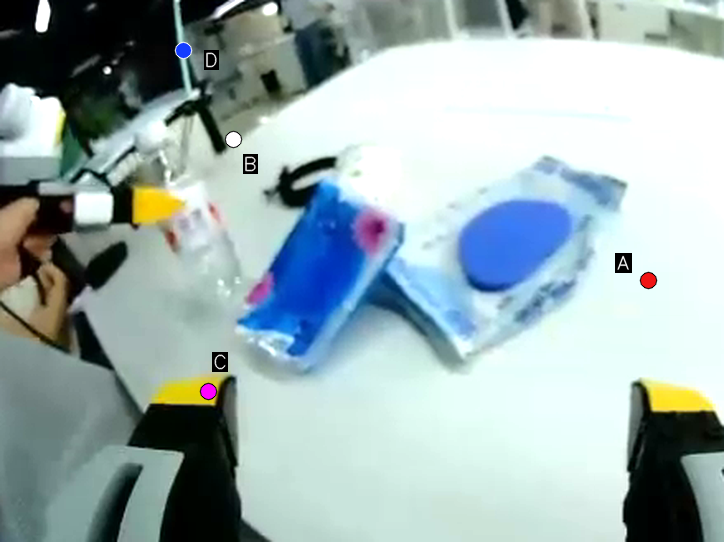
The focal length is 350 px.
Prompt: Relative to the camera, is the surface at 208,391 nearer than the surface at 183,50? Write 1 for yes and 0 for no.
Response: 1

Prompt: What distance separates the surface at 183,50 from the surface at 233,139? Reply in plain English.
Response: 3375 millimetres

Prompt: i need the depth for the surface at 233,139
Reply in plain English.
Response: Depth: 3552 millimetres.

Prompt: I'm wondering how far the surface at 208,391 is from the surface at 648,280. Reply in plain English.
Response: About 275 millimetres.

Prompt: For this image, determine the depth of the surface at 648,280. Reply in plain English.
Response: 194 millimetres, roughly.

